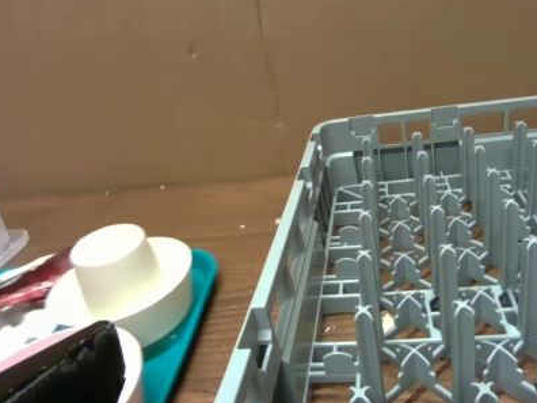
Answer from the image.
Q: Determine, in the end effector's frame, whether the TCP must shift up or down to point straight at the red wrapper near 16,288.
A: To aim directly at the red wrapper near 16,288, the end effector must shift, in its own frame, down.
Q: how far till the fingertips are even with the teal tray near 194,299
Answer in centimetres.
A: 24.7 centimetres in the pointing direction.
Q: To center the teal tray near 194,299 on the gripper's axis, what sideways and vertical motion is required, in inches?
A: To line the gripper up with the teal tray near 194,299 in its own frame, it should move 4.9 inches to the left and 7.4 inches down.
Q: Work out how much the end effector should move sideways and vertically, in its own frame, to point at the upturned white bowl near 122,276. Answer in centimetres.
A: Shift 16.3 centimetres to the left and 13.5 centimetres down.
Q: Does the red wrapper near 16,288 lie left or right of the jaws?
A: Easy: left.
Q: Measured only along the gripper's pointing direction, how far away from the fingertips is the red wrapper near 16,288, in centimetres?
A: Estimated 25.0 centimetres.
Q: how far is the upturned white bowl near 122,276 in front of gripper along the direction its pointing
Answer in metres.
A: About 0.208 metres along the axis.
